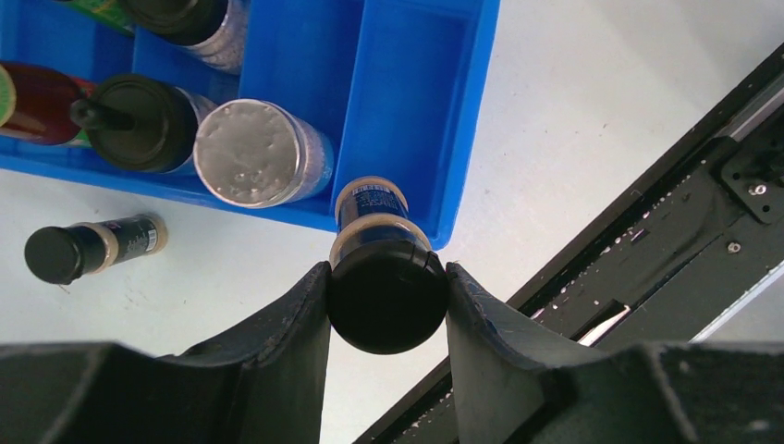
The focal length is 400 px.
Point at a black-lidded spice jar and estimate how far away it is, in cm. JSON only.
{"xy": [72, 252], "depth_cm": 27.1}
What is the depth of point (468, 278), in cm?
12.1
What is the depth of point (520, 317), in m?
0.092
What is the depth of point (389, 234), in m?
0.132
